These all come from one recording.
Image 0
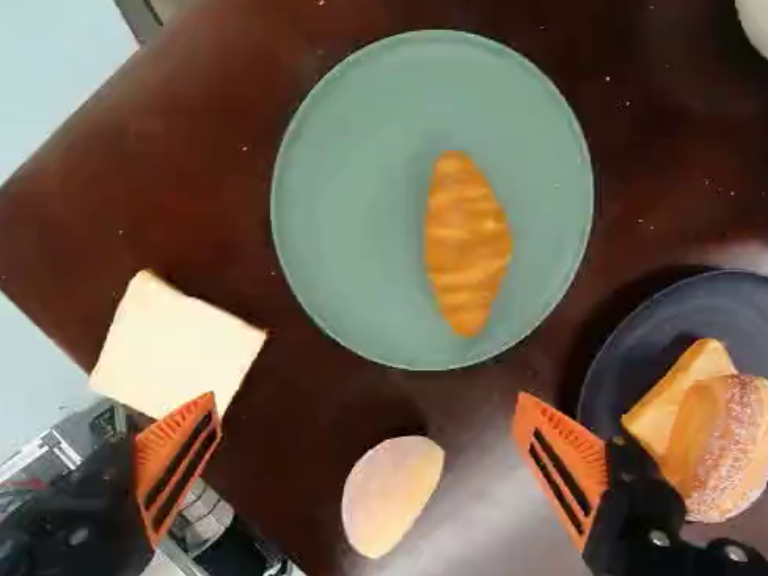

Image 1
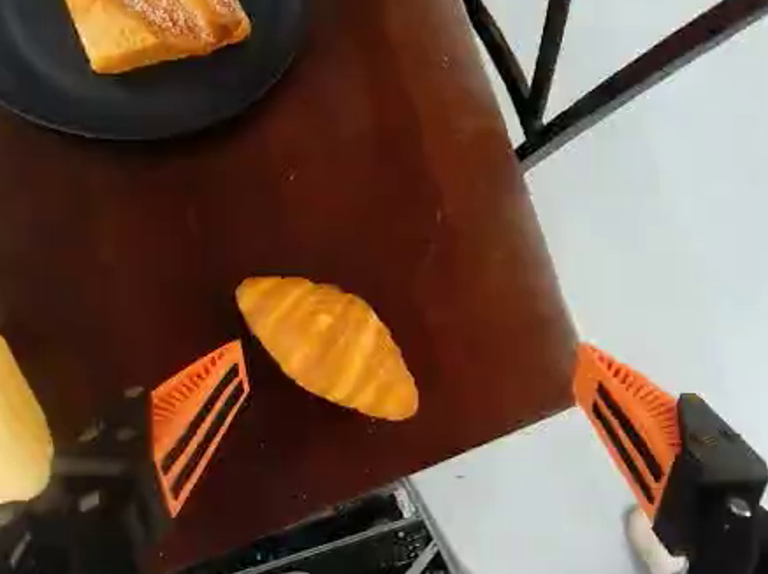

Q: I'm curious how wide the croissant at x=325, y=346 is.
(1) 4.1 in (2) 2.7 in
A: (2) 2.7 in
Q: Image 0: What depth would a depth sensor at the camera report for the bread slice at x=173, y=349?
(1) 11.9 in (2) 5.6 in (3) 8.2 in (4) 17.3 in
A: (1) 11.9 in
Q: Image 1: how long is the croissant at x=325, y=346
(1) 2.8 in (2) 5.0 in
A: (2) 5.0 in
